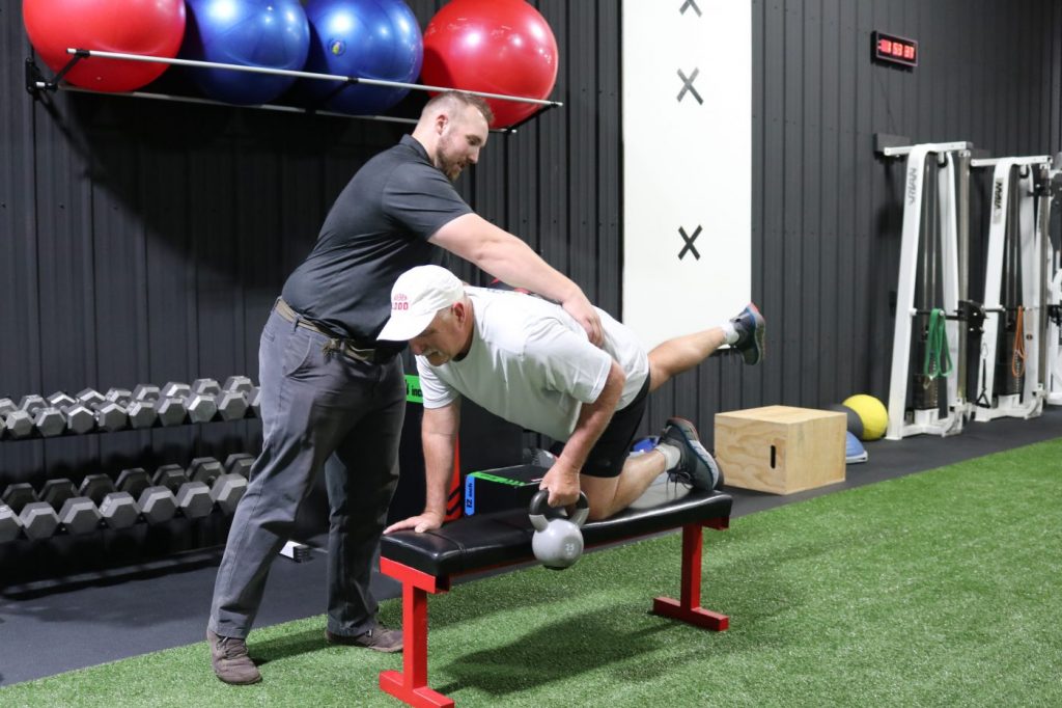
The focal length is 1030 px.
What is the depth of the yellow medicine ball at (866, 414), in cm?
637.9
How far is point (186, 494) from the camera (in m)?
3.379
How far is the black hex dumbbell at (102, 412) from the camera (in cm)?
325.0
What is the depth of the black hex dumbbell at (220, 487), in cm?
343.9
